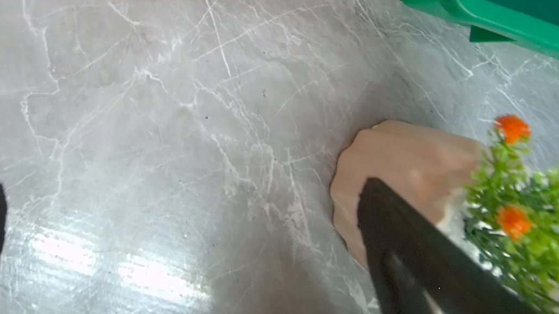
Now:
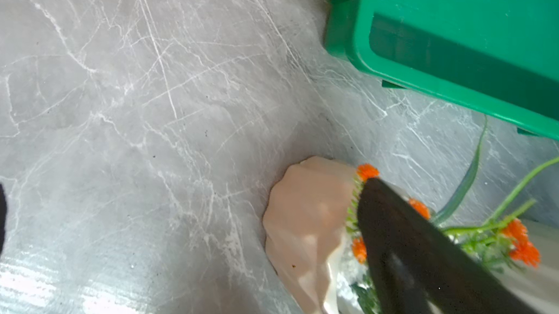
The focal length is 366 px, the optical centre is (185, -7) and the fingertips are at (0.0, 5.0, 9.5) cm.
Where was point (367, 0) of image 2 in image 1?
out of view
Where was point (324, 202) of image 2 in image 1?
[416, 169]
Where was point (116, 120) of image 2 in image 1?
[164, 77]
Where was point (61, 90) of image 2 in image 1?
[102, 45]
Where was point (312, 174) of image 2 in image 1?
[391, 139]
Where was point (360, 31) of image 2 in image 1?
out of view
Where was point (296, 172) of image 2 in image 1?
[369, 137]
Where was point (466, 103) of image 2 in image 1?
out of view
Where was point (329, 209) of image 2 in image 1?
[423, 177]
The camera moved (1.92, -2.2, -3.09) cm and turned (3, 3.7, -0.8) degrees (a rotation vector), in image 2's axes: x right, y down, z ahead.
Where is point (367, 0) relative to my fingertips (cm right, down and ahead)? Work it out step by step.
Match in image 1: out of view, so can't triangulate
Depth by eye ~ 23.8 cm
Right of the camera = (x - centre x) * depth / focal length = (367 - 185) * 23.8 / 366 = 11.8 cm
Down from the camera = (y - centre y) * depth / focal length = (0 - (-7)) * 23.8 / 366 = 0.5 cm
From the fingertips = (right, down, depth) - fingertips = (11.8, 0.5, 23.8) - (0.0, 5.0, 9.5) = (11.8, -4.5, 14.3) cm
Would closing now pinch that exact spot? no
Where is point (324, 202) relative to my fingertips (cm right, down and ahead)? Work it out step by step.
Match in image 1: (416, 169)
Lens distortion: small
Without the rotation = (416, 169) rotated by (-3, -3.7, 0.8) degrees = (387, 189)
Disparity in x = 387 - 324 = 63 px
Pixels from centre = 387 - 185 = 202 px
Depth = (focal length * move right - pixels from centre * move ahead) / disparity = (366 * 1.92 - 202 * (-3.09)) / 63 = (702.72 - (-624.18)) / 63 = 1326.9 / 63 = 21.1 cm
Right of the camera ~ 8.0 cm
Down from the camera ~ 11.3 cm
From the fingertips = (right, down, depth) - fingertips = (8.0, 11.3, 21.1) - (0.0, 5.0, 9.5) = (8.0, 6.3, 11.6) cm
Would closing now pinch that exact spot? no
